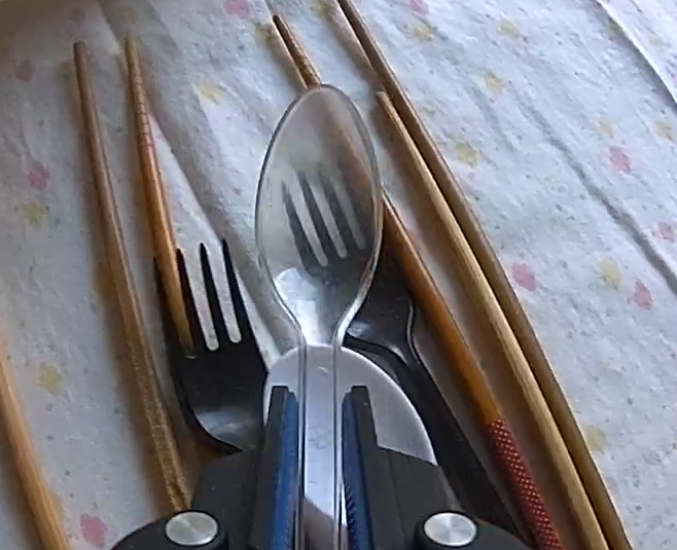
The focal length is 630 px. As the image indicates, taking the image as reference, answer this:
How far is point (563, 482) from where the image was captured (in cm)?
16.8

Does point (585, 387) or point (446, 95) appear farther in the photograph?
point (446, 95)

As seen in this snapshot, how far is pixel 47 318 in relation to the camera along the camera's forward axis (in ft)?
0.549

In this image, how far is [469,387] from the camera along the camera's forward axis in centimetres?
17.3

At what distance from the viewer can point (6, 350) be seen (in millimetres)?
163

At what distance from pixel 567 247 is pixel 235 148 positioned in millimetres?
110

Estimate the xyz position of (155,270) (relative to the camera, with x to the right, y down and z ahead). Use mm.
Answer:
(-52, -1, 175)

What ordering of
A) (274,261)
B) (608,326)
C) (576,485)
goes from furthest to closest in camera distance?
(608,326) > (576,485) > (274,261)

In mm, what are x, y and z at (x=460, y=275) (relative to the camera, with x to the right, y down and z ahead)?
(36, 0, 185)

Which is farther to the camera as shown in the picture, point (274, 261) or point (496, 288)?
point (496, 288)

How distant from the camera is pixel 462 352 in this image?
0.575 feet

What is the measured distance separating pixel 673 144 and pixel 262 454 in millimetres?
197

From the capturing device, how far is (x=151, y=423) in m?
0.163

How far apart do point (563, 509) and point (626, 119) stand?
0.459 ft

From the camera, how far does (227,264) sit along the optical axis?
17.7 centimetres

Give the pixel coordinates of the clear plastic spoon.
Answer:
(319,239)

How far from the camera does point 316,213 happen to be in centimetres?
14.7

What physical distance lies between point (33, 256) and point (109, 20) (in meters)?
0.088
